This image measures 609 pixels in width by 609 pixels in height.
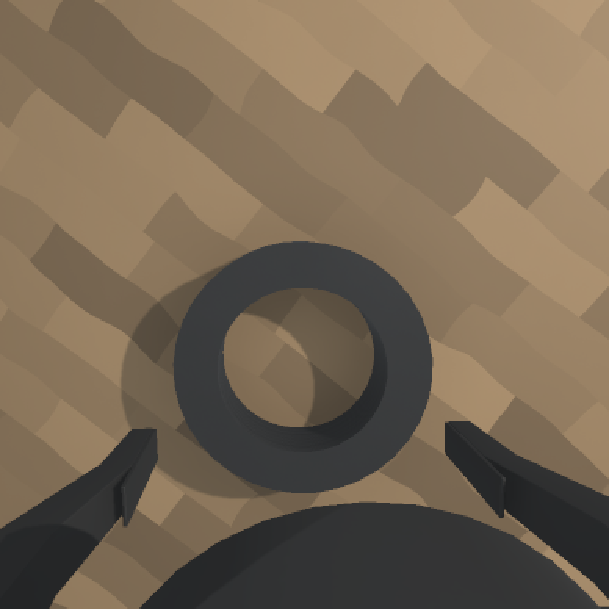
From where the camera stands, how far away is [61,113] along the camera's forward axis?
0.589ft

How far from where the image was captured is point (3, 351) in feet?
0.646

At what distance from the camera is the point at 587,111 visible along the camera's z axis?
0.663 feet

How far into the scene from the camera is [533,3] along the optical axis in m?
0.191

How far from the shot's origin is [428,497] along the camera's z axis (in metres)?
0.230

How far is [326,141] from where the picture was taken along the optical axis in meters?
0.193

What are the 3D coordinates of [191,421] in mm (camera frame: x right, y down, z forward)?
(-53, 53, 187)

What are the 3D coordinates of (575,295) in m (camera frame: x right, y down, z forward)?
(0.130, -0.006, 0.217)

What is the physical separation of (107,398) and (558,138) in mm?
255

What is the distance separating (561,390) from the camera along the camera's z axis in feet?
0.740

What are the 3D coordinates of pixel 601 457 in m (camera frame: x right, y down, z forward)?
(0.148, 0.077, 0.234)

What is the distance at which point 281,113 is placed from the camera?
18.9 cm

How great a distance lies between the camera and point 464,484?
23.0 cm
